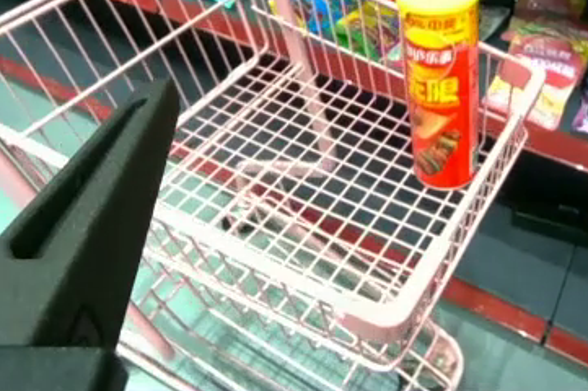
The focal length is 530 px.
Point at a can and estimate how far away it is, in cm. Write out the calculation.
Pixel: (442, 77)
Endpoints: (406, 79), (476, 79)
Span in the image = 476 - 406 = 70 px
True span ≈ 6.0 cm
Distance = focal length * true span / span in the image = 530 * 6.0 / 70 = 45.4 cm
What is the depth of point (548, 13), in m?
0.935
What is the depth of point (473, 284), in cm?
101.5
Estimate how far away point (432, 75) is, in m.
0.454
